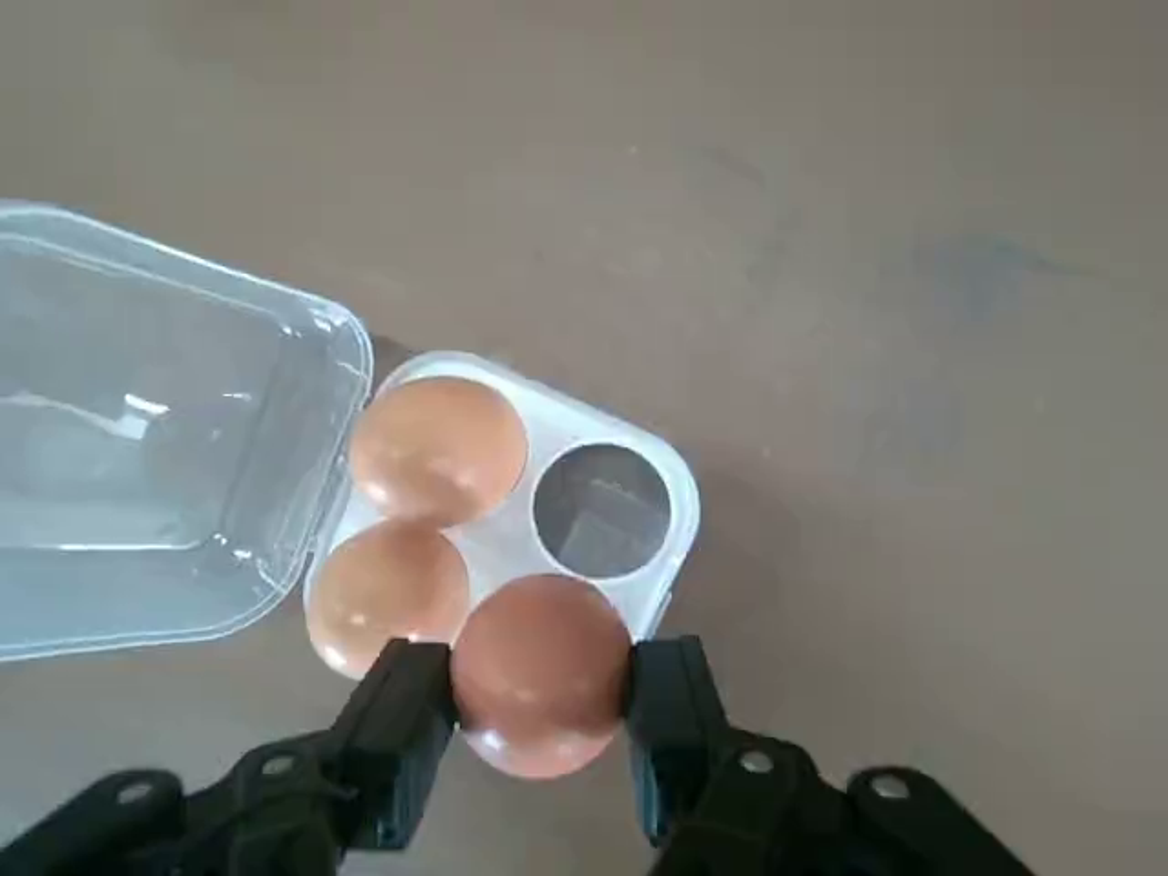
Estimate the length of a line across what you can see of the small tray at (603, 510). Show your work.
Actual span ≈ 6.9 cm
Opposite edges: (475, 603), (568, 396)
Apparent span = √((568 − 475)² + (603 − 396)²) = 227 px
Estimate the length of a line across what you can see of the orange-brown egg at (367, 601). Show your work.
Actual span ≈ 4.5 cm
Opposite edges: (309, 625), (463, 562)
Apparent span = √((463 − 309)² + (625 − 562)²) = 166 px
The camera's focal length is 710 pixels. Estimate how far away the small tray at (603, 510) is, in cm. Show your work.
Depth = focal length × actual span ÷ apparent span = 710 × 6.9 ÷ 227 = 21.6 cm
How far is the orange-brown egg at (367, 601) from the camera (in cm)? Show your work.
Depth = focal length × actual span ÷ apparent span = 710 × 4.5 ÷ 166 = 19.2 cm
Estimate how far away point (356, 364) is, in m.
0.20
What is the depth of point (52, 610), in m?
0.17
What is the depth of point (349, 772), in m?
0.10
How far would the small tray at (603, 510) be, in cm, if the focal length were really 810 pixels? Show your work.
Depth = focal length × actual span ÷ apparent span = 810 × 6.9 ÷ 227 = 24.6 cm
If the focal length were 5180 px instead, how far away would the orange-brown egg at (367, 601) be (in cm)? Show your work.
Depth = focal length × actual span ÷ apparent span = 5180 × 4.5 ÷ 166 = 140.4 cm
